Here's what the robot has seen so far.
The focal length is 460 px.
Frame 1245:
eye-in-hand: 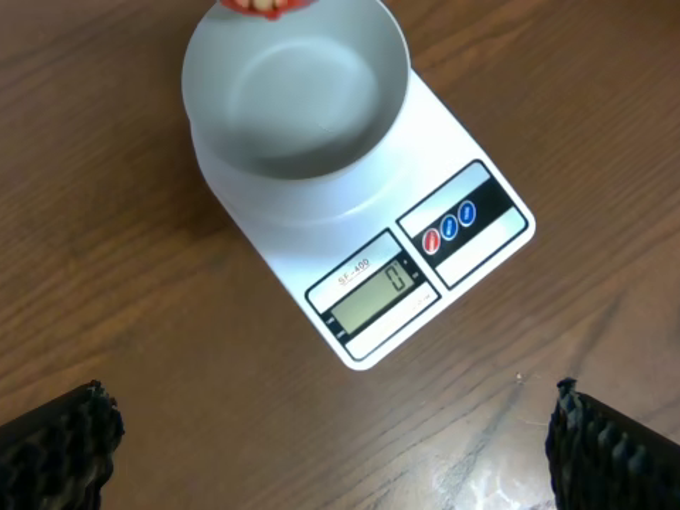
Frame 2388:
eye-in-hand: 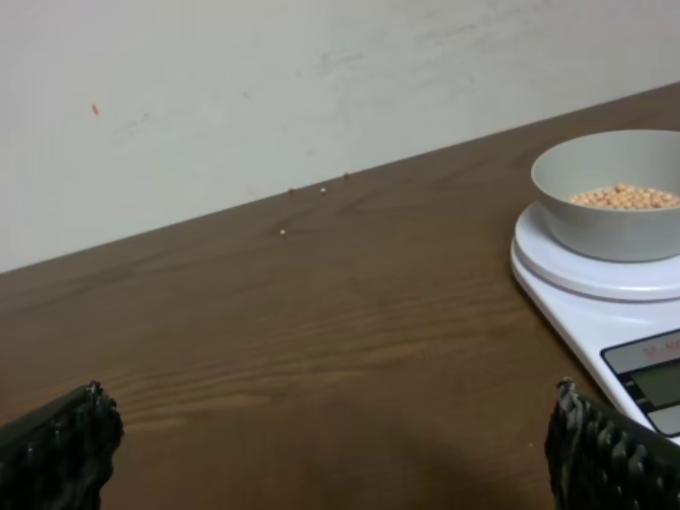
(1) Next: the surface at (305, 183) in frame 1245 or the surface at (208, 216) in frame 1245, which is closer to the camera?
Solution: The surface at (305, 183) in frame 1245.
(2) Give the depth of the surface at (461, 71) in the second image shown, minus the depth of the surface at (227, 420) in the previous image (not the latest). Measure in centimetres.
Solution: 27.1 centimetres.
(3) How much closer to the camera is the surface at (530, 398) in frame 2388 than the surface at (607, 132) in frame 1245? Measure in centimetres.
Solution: 4.3 centimetres.
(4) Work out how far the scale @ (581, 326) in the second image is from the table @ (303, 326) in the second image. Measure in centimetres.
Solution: About 20.2 centimetres.
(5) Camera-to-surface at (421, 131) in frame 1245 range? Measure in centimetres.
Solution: About 29.4 centimetres.
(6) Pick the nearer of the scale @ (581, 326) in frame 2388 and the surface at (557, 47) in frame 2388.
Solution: The scale @ (581, 326) in frame 2388.
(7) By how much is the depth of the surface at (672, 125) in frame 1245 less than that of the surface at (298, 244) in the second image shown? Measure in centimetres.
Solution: 17.6 centimetres.
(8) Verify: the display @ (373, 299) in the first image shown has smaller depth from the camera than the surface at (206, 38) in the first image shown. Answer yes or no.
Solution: No.
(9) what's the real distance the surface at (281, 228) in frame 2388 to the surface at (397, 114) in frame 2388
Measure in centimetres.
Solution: About 21.0 centimetres.
